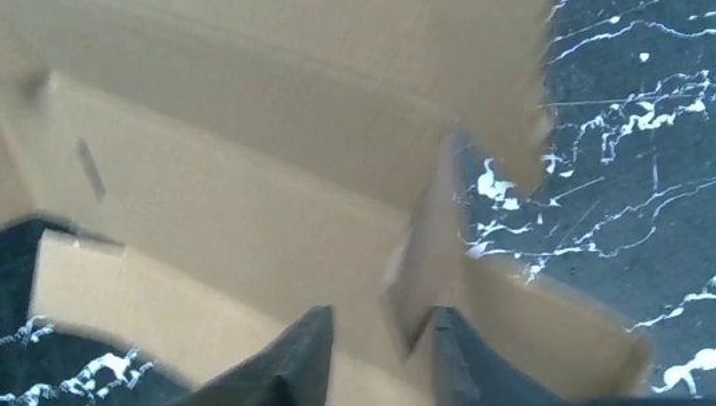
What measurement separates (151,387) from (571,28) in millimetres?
280

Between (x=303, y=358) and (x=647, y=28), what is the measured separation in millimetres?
267

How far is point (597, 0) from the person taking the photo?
0.305 metres

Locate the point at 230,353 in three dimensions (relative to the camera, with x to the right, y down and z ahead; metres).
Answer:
(-0.052, 0.061, 0.237)

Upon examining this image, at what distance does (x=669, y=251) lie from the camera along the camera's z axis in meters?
0.249

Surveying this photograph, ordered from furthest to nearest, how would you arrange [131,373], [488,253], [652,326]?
1. [131,373]
2. [488,253]
3. [652,326]

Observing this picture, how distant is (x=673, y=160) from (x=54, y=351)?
32.3cm

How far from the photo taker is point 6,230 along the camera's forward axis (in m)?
0.341

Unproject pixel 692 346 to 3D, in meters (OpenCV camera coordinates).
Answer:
(0.144, 0.061, 0.232)

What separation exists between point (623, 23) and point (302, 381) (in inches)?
10.57

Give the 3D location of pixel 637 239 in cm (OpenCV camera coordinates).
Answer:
(12.8, 1.7, 25.4)

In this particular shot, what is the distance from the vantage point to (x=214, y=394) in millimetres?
88

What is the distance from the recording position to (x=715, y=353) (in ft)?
0.750

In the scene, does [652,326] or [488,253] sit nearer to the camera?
[652,326]

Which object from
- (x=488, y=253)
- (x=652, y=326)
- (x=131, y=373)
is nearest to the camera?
(x=652, y=326)

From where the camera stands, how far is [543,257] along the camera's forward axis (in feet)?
0.859

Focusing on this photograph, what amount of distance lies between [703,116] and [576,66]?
0.066m

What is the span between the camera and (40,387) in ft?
0.984

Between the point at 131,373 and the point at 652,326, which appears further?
the point at 131,373

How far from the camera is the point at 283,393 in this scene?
9.9 cm

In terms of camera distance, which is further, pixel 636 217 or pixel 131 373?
pixel 131 373

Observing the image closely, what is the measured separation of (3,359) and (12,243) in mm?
65

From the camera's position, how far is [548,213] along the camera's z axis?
26.9 cm
